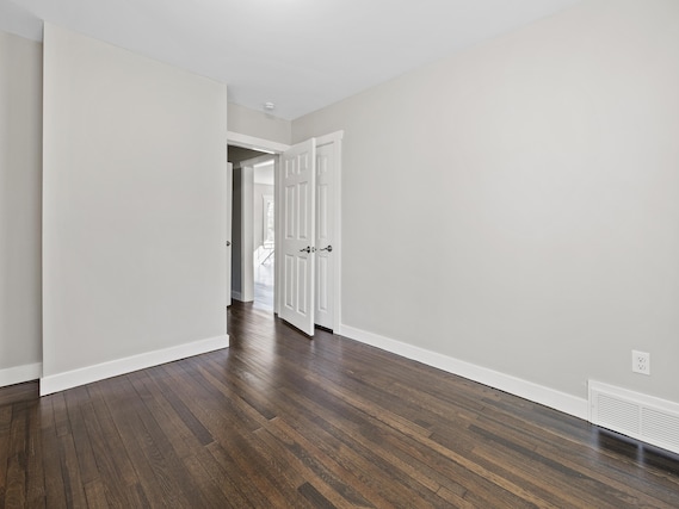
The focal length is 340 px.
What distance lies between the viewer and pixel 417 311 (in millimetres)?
2963

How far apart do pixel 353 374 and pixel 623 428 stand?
1669mm

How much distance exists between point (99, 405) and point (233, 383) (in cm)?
82

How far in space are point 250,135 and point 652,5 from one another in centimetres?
333

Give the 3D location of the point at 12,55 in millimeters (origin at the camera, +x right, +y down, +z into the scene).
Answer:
(-2355, -1436, 2471)

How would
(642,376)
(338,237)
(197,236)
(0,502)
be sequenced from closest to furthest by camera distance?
(0,502) < (642,376) < (197,236) < (338,237)

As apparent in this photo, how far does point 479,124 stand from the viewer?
252cm

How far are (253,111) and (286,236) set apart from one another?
4.81 ft

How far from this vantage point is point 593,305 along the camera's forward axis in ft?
6.66

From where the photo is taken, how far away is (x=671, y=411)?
5.76 ft

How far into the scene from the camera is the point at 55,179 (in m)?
2.39

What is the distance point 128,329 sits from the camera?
272 cm

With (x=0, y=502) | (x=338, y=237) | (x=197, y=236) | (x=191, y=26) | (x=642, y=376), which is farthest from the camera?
(x=338, y=237)

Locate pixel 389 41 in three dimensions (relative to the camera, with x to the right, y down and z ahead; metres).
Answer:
(0.37, -1.56, 2.47)

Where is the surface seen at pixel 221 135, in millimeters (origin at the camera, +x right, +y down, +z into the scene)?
(-1110, -1124, 3209)

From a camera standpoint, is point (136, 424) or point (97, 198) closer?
point (136, 424)

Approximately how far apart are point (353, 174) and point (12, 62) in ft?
9.06

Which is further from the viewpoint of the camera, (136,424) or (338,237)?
(338,237)

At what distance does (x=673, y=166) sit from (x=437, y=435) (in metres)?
1.89

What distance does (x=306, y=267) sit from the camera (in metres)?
3.75

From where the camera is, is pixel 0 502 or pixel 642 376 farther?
pixel 642 376

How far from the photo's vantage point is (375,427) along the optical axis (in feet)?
6.41

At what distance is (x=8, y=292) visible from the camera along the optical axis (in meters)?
2.49
